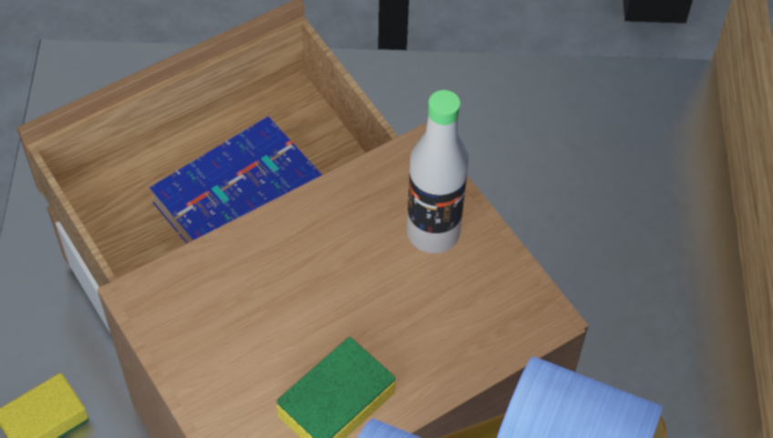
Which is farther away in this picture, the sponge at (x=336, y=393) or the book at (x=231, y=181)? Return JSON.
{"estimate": "book"}
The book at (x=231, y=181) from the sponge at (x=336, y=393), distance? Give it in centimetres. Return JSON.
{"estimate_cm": 40}
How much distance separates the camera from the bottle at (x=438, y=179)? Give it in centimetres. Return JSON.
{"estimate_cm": 143}
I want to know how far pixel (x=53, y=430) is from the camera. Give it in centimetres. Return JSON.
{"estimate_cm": 171}
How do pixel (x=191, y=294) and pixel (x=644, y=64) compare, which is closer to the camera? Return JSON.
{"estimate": "pixel (x=191, y=294)"}
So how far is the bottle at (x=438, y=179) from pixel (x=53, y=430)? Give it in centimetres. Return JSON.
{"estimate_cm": 61}
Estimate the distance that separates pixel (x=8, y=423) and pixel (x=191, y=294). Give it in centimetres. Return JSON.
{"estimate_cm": 36}
